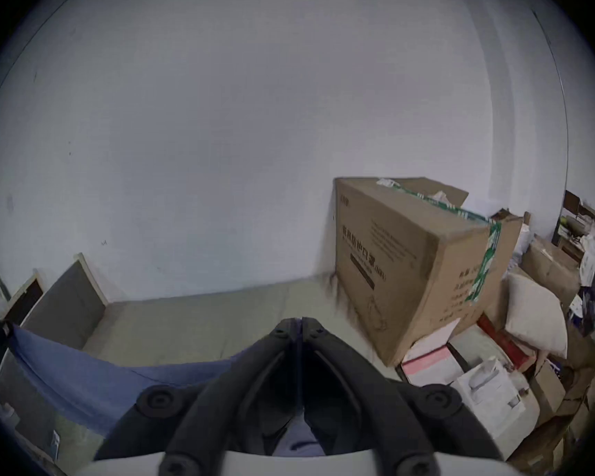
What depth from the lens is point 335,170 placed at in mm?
821

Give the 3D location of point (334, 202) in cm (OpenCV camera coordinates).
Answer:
(17.3, -16.5, 88.8)

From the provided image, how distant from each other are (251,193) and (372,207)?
1.615 ft

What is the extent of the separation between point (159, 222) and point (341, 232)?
848mm

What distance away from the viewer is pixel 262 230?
88.3cm

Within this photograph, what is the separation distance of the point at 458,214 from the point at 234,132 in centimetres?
81.5

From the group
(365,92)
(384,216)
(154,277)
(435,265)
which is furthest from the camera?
(154,277)

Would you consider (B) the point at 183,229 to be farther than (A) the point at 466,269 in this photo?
Yes

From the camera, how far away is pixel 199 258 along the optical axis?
87.7cm

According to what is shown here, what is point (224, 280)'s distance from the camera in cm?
95.3

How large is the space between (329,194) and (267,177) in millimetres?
288

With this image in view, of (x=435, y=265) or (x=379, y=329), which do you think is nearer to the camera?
(x=435, y=265)

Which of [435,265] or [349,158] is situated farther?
[349,158]

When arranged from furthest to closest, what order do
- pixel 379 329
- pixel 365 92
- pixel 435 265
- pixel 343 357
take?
pixel 365 92 → pixel 379 329 → pixel 435 265 → pixel 343 357

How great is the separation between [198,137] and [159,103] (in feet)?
0.827

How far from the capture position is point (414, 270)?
1.332 ft

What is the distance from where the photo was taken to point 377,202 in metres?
0.545

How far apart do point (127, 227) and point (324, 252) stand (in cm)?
102.1

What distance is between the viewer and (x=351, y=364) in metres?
0.063

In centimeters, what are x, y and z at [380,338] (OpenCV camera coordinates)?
(28.8, 34.7, 58.4)

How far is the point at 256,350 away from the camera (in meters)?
0.075

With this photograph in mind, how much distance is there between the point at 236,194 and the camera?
2.588ft

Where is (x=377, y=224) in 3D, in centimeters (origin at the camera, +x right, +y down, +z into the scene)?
(24.1, -4.1, 55.8)
